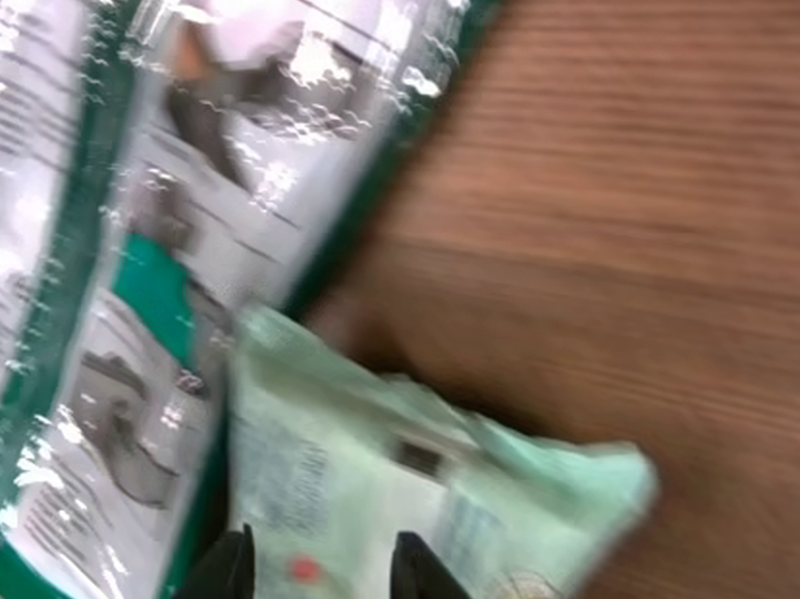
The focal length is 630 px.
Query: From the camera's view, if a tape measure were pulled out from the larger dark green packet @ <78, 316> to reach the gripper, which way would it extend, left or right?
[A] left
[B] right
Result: B
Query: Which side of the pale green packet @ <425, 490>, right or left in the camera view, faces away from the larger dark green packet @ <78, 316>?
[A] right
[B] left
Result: A
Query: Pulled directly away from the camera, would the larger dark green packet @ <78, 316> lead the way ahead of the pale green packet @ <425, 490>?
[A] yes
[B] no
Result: A
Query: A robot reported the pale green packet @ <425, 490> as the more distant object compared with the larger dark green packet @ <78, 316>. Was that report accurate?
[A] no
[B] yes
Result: A
